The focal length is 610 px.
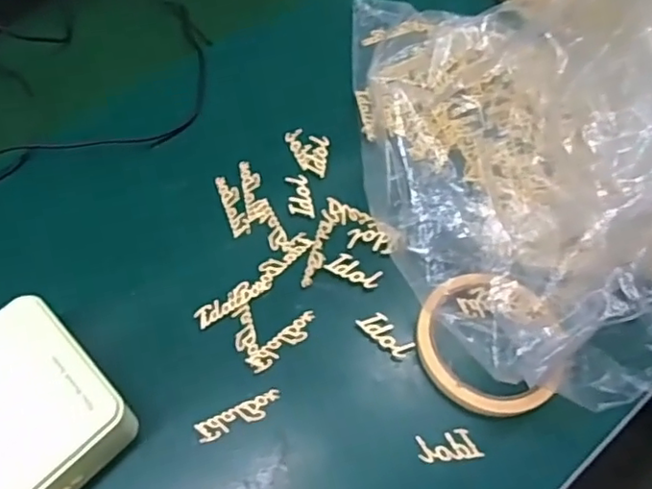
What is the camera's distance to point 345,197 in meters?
0.471

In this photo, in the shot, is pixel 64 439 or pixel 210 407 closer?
pixel 64 439

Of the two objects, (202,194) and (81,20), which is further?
(81,20)

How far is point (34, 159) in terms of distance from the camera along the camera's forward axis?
473 mm

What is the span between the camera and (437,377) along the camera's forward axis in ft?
1.327

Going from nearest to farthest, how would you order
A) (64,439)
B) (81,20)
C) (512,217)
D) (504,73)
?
(64,439), (512,217), (504,73), (81,20)

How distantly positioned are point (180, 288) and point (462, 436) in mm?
211

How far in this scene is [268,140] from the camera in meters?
0.495

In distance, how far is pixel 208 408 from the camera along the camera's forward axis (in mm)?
395

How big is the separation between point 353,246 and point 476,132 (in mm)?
146

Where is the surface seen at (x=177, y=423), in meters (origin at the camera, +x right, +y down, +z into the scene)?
(-0.095, 0.112, 0.391)

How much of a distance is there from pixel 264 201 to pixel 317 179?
4.6cm

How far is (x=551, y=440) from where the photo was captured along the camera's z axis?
39.1 cm

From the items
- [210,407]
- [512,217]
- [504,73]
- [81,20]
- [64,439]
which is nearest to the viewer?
[64,439]

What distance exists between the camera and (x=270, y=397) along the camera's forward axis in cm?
40.0

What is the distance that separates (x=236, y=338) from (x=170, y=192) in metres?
0.134

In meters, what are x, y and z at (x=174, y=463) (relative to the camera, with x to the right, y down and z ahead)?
(-0.094, 0.133, 0.382)

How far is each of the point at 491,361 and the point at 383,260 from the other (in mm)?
101

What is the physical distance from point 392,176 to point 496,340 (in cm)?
12.5

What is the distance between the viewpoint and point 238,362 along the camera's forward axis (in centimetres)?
40.8

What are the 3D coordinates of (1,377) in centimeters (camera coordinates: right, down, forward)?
(-18.6, 7.5, 34.4)

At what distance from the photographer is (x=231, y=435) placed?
38.9 centimetres
